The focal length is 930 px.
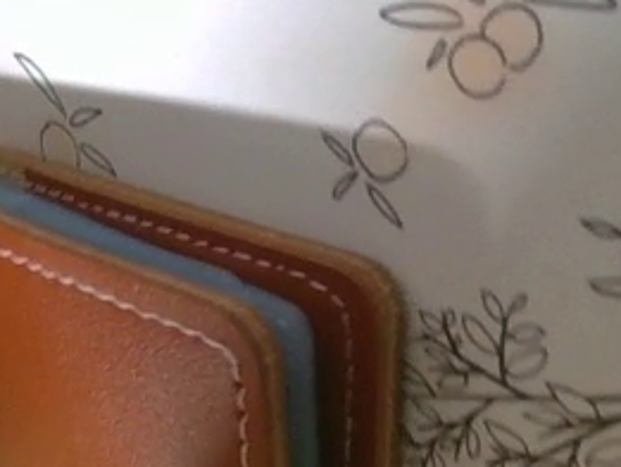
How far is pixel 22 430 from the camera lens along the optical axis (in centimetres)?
11.2

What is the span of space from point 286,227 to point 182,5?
0.083 feet

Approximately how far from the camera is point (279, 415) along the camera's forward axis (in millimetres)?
84

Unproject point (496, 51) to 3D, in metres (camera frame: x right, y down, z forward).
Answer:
(0.014, -0.014, 0.074)

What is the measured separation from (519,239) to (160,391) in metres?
0.037

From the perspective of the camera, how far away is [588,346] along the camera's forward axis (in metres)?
0.076

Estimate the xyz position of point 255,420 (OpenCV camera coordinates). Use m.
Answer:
(-0.005, 0.017, 0.084)

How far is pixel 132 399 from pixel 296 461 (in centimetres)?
1.8

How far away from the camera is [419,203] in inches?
3.29

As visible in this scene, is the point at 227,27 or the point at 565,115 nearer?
the point at 565,115

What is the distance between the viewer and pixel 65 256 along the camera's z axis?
0.095m

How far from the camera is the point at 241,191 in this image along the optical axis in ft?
0.323

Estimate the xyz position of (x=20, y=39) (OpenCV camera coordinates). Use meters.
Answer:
(-0.037, -0.025, 0.118)

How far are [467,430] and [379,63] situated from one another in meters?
0.035

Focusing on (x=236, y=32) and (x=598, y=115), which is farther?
(x=236, y=32)

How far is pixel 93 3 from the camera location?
0.106 metres

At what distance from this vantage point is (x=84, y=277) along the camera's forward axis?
93mm

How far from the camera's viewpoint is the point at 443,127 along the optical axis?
80 millimetres

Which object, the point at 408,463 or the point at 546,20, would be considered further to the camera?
the point at 408,463

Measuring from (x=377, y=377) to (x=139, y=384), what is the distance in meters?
0.024
